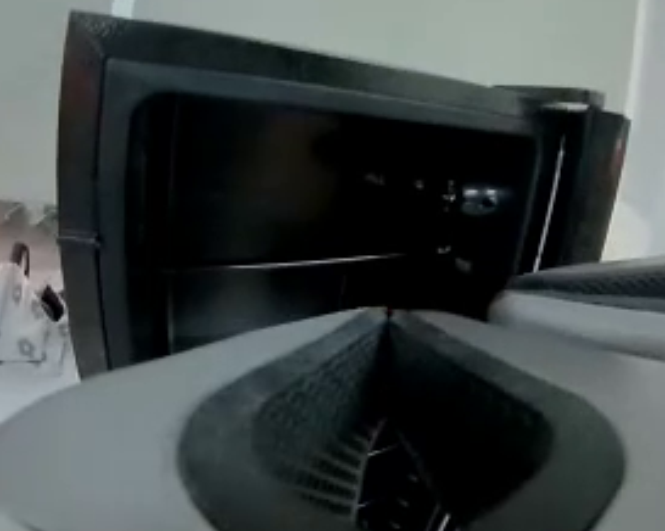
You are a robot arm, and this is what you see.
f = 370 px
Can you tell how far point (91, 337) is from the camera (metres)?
0.214
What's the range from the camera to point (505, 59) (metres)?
0.844
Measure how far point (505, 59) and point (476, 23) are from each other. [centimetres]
15.4
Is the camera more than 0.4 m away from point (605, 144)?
Nope
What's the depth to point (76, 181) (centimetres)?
17.0
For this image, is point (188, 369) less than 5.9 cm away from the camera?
Nope
